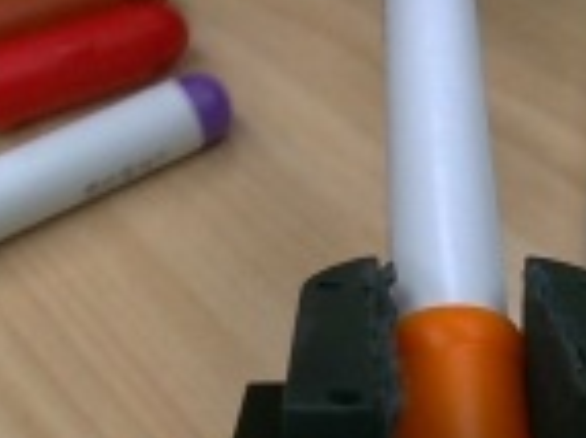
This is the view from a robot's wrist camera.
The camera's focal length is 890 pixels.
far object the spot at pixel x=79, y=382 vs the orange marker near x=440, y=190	the spot at pixel x=79, y=382
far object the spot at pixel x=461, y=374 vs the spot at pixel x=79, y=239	the spot at pixel x=79, y=239
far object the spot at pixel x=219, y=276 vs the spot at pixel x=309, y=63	the spot at pixel x=309, y=63
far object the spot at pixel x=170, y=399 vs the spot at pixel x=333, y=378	the spot at pixel x=170, y=399
